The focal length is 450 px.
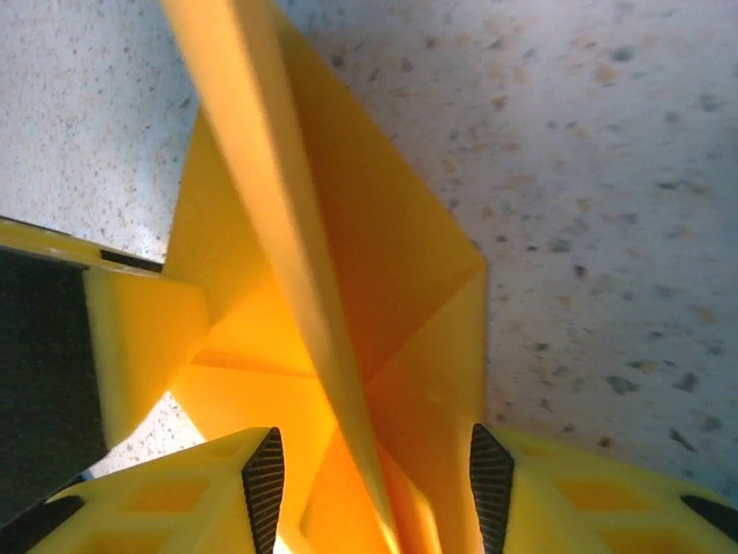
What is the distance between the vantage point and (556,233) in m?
0.08

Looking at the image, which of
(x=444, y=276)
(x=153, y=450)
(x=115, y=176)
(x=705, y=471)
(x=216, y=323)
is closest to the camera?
(x=705, y=471)

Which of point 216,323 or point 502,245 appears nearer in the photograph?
point 502,245

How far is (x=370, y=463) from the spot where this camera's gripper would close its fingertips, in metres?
0.008

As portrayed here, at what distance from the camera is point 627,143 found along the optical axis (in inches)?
2.84

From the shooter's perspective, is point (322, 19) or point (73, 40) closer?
point (322, 19)

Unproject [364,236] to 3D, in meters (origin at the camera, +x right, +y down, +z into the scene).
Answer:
(-0.001, -0.011, 0.107)

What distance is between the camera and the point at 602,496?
68mm

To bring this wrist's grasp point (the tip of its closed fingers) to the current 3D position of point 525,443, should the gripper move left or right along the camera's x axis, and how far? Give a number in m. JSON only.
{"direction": "right", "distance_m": 0.026}

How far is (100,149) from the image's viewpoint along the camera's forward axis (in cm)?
21.4

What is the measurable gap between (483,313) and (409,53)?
5.7 centimetres

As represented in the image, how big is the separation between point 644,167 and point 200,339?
10.3 centimetres

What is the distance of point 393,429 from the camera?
110 millimetres

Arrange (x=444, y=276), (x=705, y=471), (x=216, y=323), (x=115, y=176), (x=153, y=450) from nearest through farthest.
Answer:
(x=705, y=471) → (x=444, y=276) → (x=216, y=323) → (x=115, y=176) → (x=153, y=450)

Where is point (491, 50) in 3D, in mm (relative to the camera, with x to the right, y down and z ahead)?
(23, -43, 84)

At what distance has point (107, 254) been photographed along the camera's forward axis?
131 mm

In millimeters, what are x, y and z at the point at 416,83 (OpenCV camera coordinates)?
(10, -42, 96)

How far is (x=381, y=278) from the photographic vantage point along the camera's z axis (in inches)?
4.18

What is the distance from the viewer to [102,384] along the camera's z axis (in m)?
0.08

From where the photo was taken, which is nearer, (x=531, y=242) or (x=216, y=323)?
(x=531, y=242)

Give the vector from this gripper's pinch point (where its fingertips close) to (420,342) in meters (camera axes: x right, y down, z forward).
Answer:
(0.010, -0.021, 0.009)

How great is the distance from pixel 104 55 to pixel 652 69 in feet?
0.70

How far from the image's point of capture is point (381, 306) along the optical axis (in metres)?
0.11

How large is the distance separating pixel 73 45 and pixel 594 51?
0.24 m

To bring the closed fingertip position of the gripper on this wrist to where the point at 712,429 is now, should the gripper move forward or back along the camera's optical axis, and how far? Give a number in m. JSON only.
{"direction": "back", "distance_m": 0.022}

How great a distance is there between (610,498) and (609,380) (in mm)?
21

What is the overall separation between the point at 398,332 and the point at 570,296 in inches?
1.54
